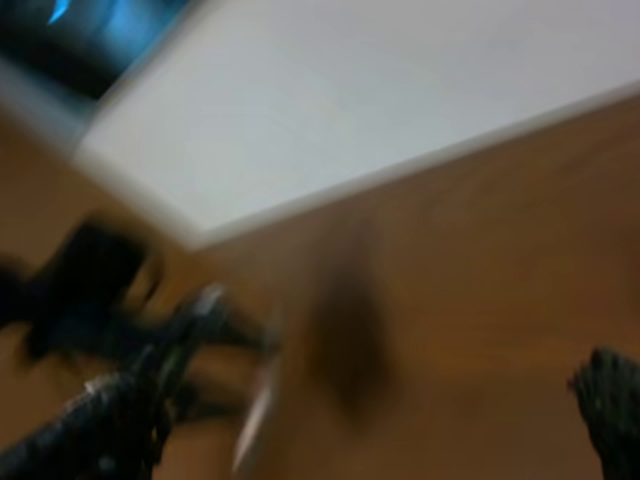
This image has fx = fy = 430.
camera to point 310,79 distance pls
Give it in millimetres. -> Roughly 649 mm
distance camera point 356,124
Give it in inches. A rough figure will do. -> Roughly 27 in
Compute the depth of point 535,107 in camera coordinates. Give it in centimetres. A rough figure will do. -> Roughly 56 cm
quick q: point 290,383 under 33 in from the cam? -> Yes
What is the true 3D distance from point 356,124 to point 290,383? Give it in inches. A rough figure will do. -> Roughly 16 in
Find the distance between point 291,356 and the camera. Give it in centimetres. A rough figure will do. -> Roughly 61 cm
